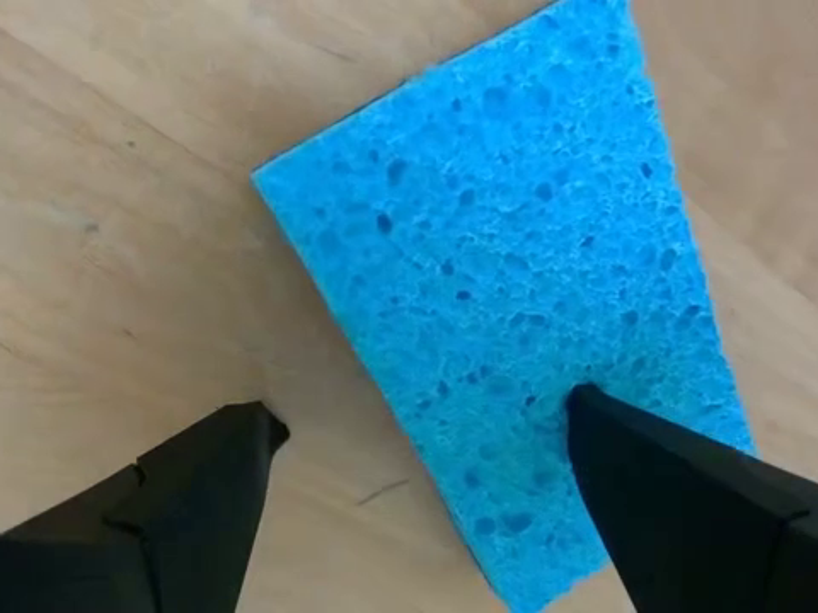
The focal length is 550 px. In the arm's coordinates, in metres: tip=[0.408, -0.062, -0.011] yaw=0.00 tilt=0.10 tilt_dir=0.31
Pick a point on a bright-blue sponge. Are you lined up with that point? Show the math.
Bright-blue sponge: pixel (478, 206)
Spot straight below the gripper: (409, 408)
Offset right in the image: about 0.008 m
Offset up in the image: about 0.041 m
Image right, in the arm's axes = (cos(yaw), sin(yaw)) = (cos(0.00), sin(0.00)) = (1.000, 0.000)
Image up, in the arm's axes = (-sin(yaw), cos(yaw)) = (0.000, 1.000)
Move = offset right * image right + offset up * image up = 0.008 * (1.000, 0.000) + 0.041 * (0.000, 1.000) = (0.008, 0.041) m
New position = tip + move = (0.408, -0.062) + (0.008, 0.041) = (0.416, -0.021) m
Distance to move = sqrt(0.008^2 + 0.041^2) = 0.042 m
Lined up (within 0.02 m)? 0.042 >= 0.02, so no
